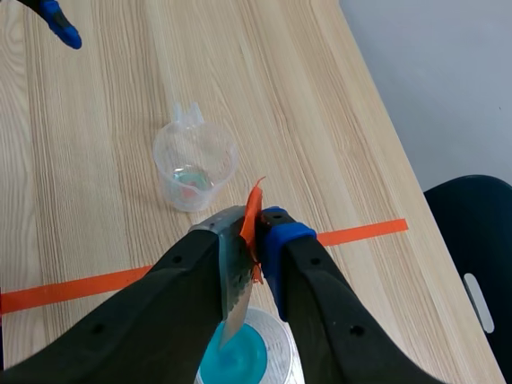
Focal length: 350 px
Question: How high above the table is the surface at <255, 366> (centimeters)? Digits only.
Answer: 1.7

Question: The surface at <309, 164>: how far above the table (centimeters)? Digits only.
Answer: 0.0

